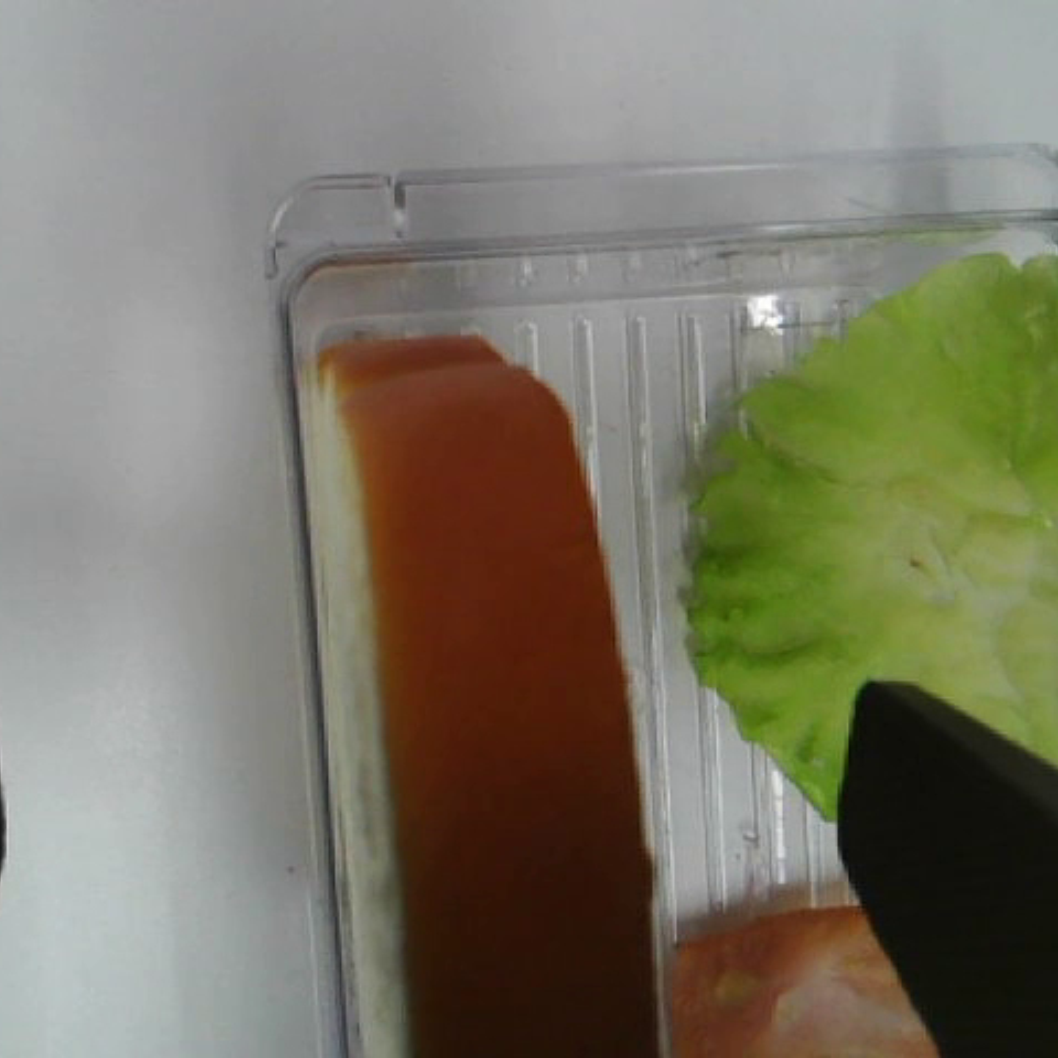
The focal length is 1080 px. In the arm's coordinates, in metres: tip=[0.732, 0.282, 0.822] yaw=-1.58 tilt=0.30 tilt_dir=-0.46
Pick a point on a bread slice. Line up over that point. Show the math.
Bread slice: pixel (481, 759)
Where the gripper would land: (420, 766)
Error right in the picture ~ -0.001 m
Error up in the picture ~ 0.016 m
Picture right, in the arm's axes = (cos(yaw), sin(yaw)) = (cos(-1.58), sin(-1.58)) = (-0.009, -1.000)
Picture up, in the arm's axes = (-sin(yaw), cos(yaw)) = (1.000, -0.009)
Move = error right * picture right + error up * picture up = -0.001 * (-0.009, -1.000) + 0.016 * (1.000, -0.009) = (0.016, 0.001) m
Target = tip + move = (0.732, 0.282) + (0.016, 0.001) = (0.748, 0.283) m
Distance to move = sqrt(0.016**2 + 0.001**2) = 0.016 m
Already lined up (within 0.02 m)? 0.016 < 0.02, so yes
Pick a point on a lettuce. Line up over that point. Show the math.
Lettuce: pixel (913, 508)
Where the gripper would land: (420, 766)
Error right in the picture ~ 0.104 m
Error up in the picture ~ 0.020 m
Picture right, in the arm's axes = (cos(yaw), sin(yaw)) = (cos(-1.58), sin(-1.58)) = (-0.009, -1.000)
Picture up, in the arm's axes = (-sin(yaw), cos(yaw)) = (1.000, -0.009)
Move = error right * picture right + error up * picture up = 0.104 * (-0.009, -1.000) + 0.020 * (1.000, -0.009) = (0.019, -0.104) m
Target = tip + move = (0.732, 0.282) + (0.019, -0.104) = (0.751, 0.178) m
Distance to move = sqrt(0.019**2 + (-0.104)**2) = 0.106 m
Already lined up (within 0.02 m)? 0.106 >= 0.02, so no
